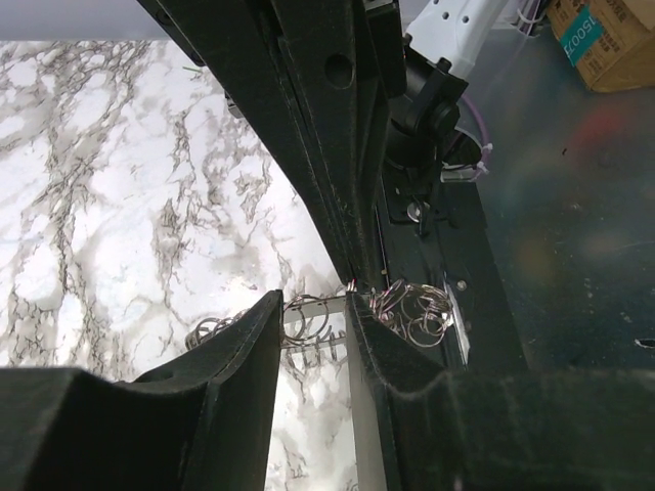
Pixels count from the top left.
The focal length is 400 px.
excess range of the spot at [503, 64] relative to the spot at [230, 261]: 6.9 inches
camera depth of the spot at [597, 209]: 19.3 inches
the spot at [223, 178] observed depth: 19.2 inches
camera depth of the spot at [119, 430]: 1.6 inches
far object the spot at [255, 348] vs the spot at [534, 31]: the spot at [534, 31]
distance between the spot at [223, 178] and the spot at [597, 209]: 18.2 inches
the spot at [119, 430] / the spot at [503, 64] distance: 27.8 inches
